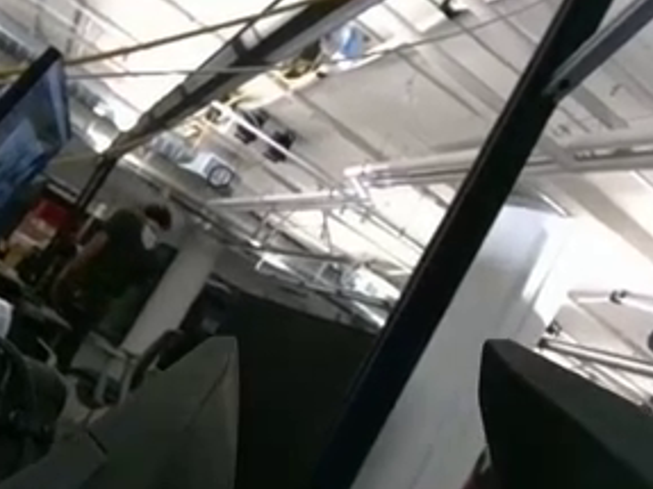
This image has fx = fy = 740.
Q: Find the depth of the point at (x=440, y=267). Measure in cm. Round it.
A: Roughly 67 cm.
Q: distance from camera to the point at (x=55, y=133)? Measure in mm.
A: Roughly 1163 mm from the viewpoint.
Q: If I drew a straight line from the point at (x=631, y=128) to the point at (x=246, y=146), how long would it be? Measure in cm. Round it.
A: Close to 281 cm.
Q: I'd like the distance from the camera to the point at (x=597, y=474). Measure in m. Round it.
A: I'd say 0.07 m.
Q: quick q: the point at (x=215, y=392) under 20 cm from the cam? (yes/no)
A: yes
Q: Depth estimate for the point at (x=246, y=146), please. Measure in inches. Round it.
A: That's 208 in.
